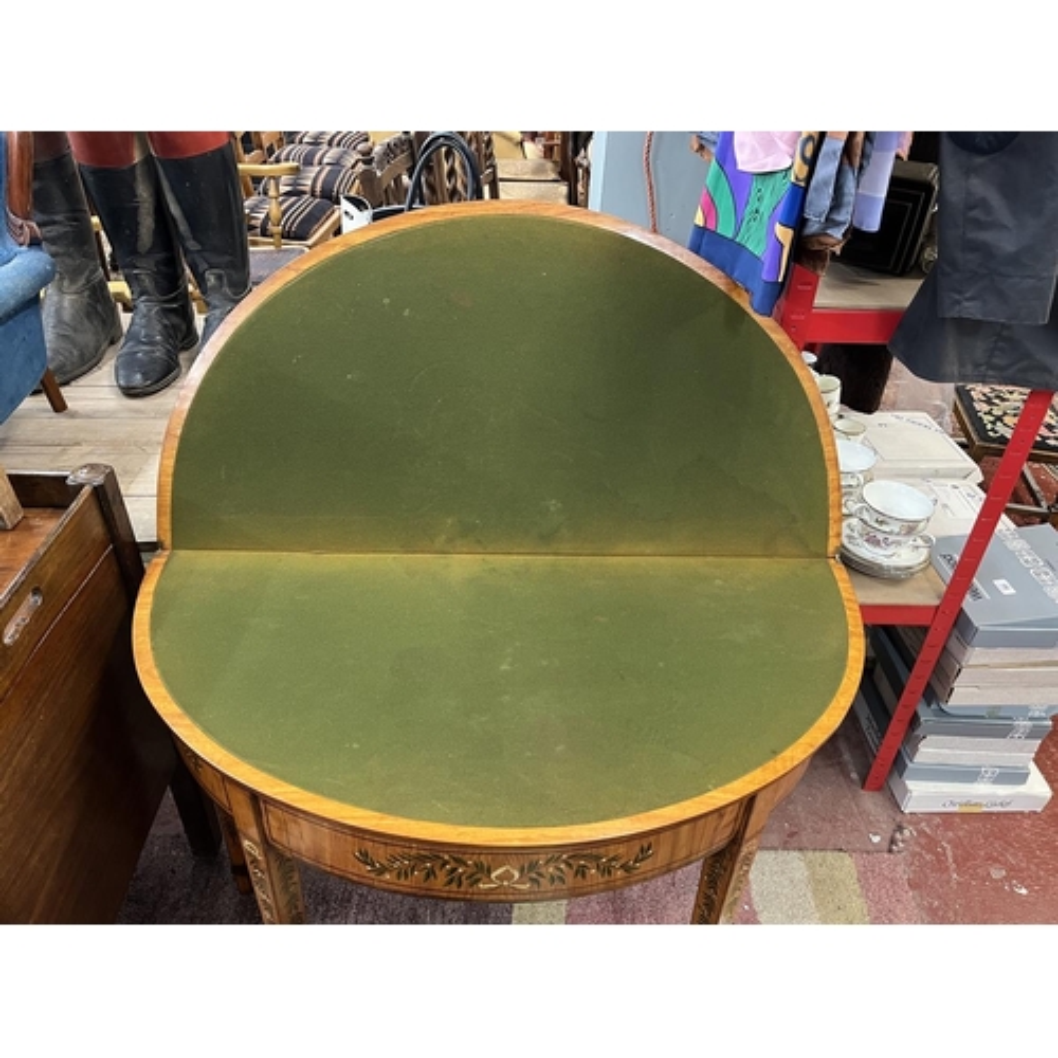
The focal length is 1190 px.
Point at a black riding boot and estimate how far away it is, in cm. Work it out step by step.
Pixel: (144, 274)
Edge pixels: (128, 166), (163, 388)
Span in the image = √((163 − 128)² + (388 − 166)²) = 225 px
Physical span ≈ 44.5 cm
Distance from the camera = focal length × physical span / span in the image = 1190 × 44.5 / 225 = 235.4 cm
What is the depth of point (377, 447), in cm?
165.9
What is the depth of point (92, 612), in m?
1.56
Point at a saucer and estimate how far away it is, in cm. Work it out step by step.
Pixel: (877, 559)
Edge pixels: (843, 544), (923, 568)
Span in the image = √((923 − 843)² + (568 − 544)²) = 84 px
Physical span ≈ 13.5 cm
Distance from the camera = focal length × physical span / span in the image = 1190 × 13.5 / 84 = 191.2 cm
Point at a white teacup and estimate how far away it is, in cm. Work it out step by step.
Pixel: (894, 515)
Edge pixels: (855, 504), (932, 538)
Span in the image = √((932 − 855)² + (538 − 504)²) = 84 px
Physical span ≈ 13.5 cm
Distance from the camera = focal length × physical span / span in the image = 1190 × 13.5 / 84 = 191.2 cm
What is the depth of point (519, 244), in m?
1.59
